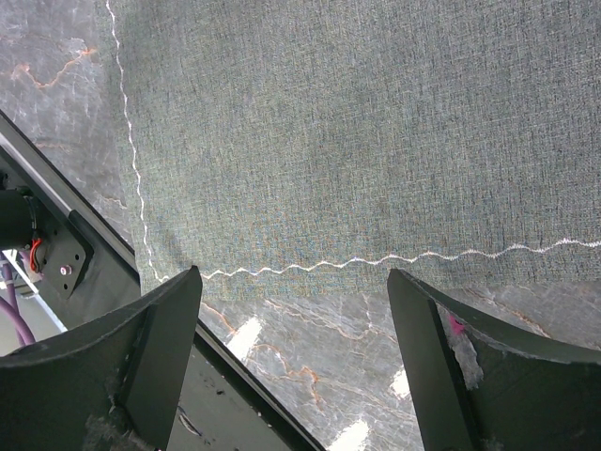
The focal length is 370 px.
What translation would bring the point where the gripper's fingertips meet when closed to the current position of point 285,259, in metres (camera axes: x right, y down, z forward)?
(-0.008, 0.003, 0.116)

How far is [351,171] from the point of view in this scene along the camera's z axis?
0.235 metres

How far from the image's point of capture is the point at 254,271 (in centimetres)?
27.8

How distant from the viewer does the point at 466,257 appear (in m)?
0.211

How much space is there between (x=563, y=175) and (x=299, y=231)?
15.6cm

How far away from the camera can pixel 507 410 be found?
6.6 cm

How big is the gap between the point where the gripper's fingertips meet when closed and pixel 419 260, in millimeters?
105

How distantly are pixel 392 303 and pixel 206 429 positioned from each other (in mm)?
252

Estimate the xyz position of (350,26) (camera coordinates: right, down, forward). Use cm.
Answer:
(3.2, -12.3, 22.5)

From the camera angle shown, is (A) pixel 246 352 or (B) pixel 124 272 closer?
(A) pixel 246 352

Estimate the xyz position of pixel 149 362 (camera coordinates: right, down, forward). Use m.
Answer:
(-0.040, 0.036, 0.097)

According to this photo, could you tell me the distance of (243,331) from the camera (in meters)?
0.290

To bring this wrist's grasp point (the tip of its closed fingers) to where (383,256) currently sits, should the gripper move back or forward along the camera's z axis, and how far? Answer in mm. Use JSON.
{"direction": "forward", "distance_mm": 84}

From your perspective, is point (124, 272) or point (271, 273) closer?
point (271, 273)

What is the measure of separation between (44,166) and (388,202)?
14.46 inches

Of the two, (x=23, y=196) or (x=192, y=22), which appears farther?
(x=23, y=196)

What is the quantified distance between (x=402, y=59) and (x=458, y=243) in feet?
0.369

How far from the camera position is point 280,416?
0.286 metres

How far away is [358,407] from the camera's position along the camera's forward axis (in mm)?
252

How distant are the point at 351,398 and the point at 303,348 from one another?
0.047 meters

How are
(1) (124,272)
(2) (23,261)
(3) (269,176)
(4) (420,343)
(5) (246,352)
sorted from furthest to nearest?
(2) (23,261), (1) (124,272), (5) (246,352), (3) (269,176), (4) (420,343)

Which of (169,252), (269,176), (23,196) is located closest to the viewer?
(269,176)

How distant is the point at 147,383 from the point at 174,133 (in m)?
0.241

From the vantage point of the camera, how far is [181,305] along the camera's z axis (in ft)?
0.407

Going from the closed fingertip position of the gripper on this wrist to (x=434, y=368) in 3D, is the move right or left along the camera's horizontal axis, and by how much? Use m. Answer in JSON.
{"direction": "right", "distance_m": 0.039}

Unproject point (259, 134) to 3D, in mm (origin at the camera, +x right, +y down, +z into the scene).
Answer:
(-28, -65, 262)

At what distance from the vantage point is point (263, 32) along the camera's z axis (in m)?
0.252
